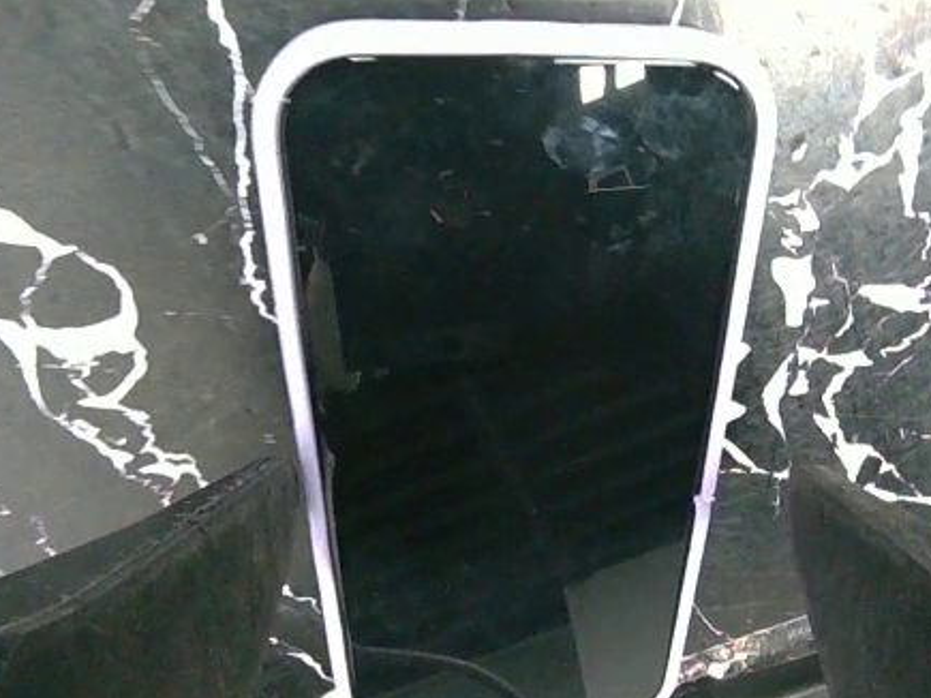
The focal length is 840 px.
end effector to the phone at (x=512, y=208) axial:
0.022 m
